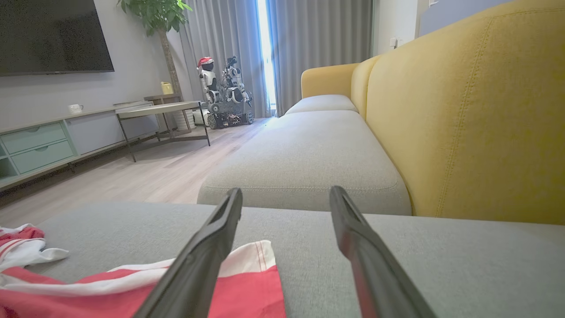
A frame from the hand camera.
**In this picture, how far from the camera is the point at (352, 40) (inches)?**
122.5 inches

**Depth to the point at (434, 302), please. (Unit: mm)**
188 millimetres

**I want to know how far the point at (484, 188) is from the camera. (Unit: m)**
0.384 metres

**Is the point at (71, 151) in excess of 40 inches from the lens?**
yes

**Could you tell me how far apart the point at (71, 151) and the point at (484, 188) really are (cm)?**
263.5 centimetres

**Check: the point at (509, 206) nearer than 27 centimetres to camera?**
no

